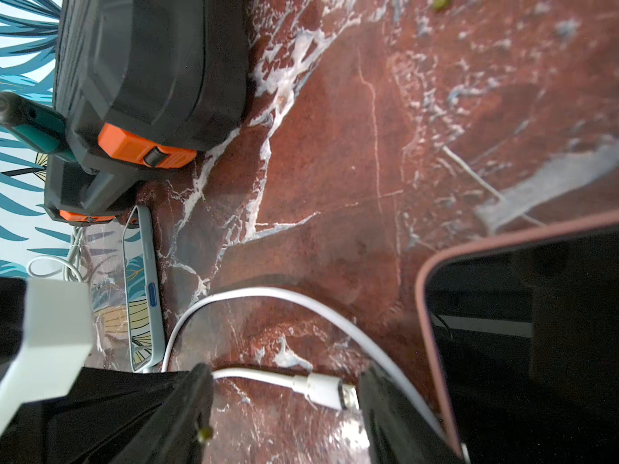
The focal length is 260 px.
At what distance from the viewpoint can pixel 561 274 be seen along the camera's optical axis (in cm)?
6.6

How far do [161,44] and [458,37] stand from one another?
117mm

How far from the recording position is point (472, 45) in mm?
86

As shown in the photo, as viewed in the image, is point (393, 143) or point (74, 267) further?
point (74, 267)

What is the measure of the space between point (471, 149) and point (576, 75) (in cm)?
2.5

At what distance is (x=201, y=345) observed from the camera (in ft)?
0.60

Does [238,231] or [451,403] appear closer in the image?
[451,403]

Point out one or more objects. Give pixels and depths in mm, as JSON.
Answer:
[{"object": "light-cased phone", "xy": [145, 289], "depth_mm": 240}, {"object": "pink-edged phone", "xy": [543, 321], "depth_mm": 67}]

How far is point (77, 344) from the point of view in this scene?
3.23 inches

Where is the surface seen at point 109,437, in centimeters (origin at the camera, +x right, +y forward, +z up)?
(-10.3, 12.6, -9.9)

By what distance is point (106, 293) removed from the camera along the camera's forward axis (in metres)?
0.37

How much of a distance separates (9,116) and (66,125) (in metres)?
0.03

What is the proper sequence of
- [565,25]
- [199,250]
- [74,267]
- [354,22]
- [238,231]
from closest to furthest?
[565,25] < [354,22] < [238,231] < [199,250] < [74,267]

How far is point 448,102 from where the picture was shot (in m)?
0.09

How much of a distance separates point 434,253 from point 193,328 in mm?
177

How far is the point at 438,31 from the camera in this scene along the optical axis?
93mm

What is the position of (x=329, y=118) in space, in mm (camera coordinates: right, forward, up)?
(9, 120, 49)

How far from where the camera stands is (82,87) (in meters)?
0.12
